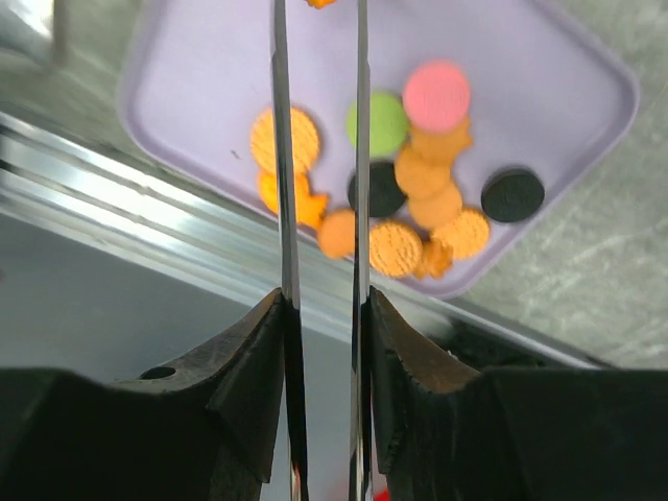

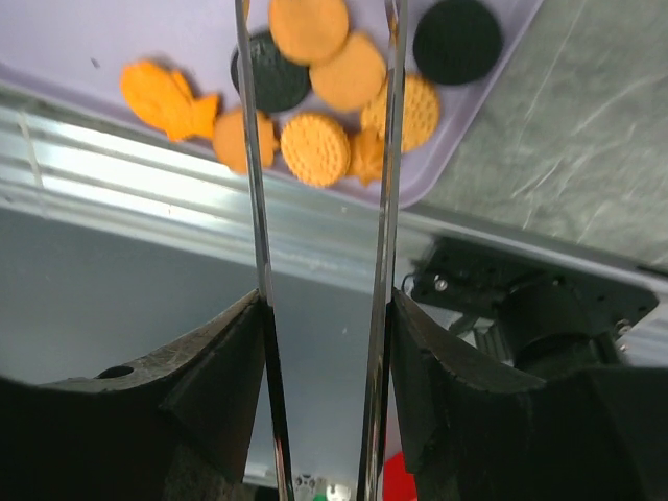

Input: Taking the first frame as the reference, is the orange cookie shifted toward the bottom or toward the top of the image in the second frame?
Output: Toward the top.
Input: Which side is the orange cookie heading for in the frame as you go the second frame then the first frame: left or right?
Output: Right.
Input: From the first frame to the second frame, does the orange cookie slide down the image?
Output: No.
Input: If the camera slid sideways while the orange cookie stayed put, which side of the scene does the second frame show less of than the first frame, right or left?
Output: Left.
